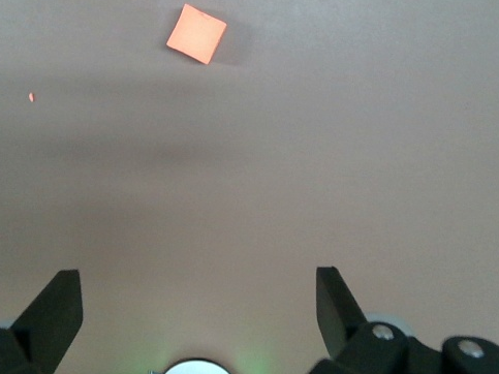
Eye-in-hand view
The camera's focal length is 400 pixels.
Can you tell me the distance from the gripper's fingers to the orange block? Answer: 421 mm
